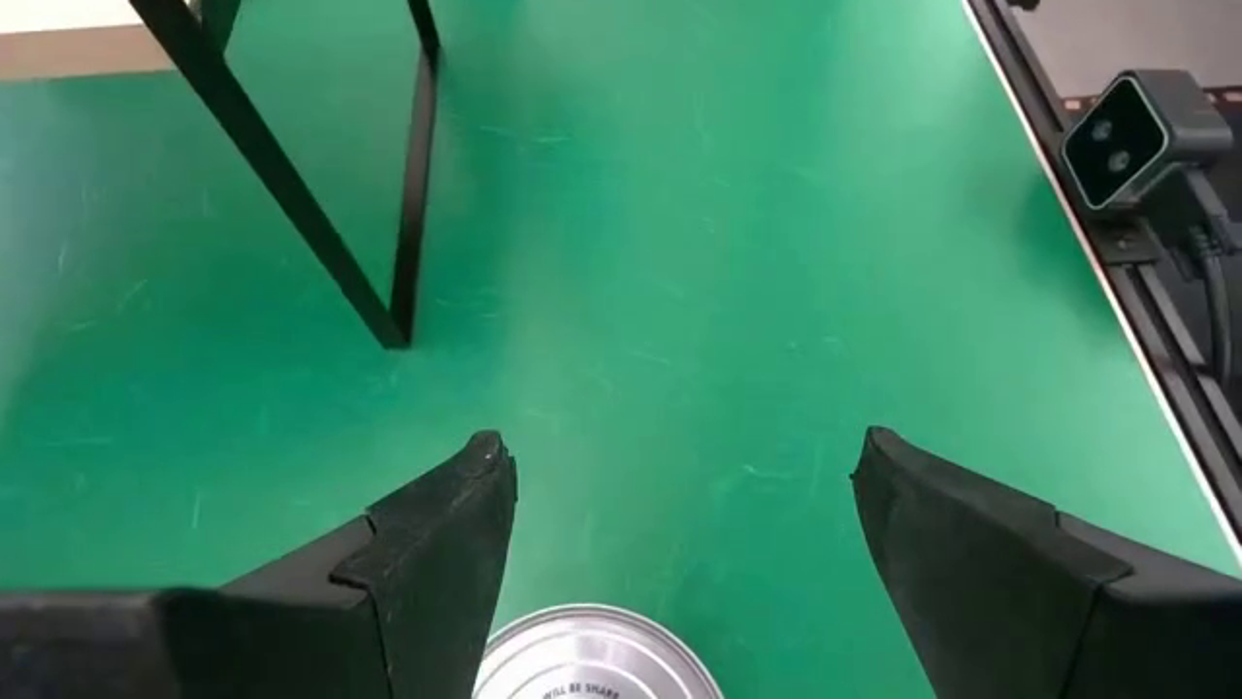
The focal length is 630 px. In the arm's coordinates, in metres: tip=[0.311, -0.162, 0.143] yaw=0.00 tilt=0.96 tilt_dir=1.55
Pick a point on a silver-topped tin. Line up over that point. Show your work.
Silver-topped tin: at (590, 659)
Where the gripper would land: (651, 626)
Gap right in the picture ~ -0.019 m
Gap up in the picture ~ -0.016 m
Picture right, in the arm's axes = (cos(yaw), sin(yaw)) = (cos(0.00), sin(0.00)) = (1.000, 0.000)
Picture up, in the arm's axes = (-sin(yaw), cos(yaw)) = (0.000, 1.000)
Move = gap right * picture right + gap up * picture up = -0.019 * (1.000, 0.000) + (-0.016) * (0.000, 1.000) = (-0.019, -0.016) m
Goal = tip + move = (0.311, -0.162) + (-0.019, -0.016) = (0.292, -0.178) m
Length of the move = sqrt((-0.019)**2 + (-0.016)**2) = 0.025 m
Already lined up (within 0.02 m)? 0.025 >= 0.02, so no
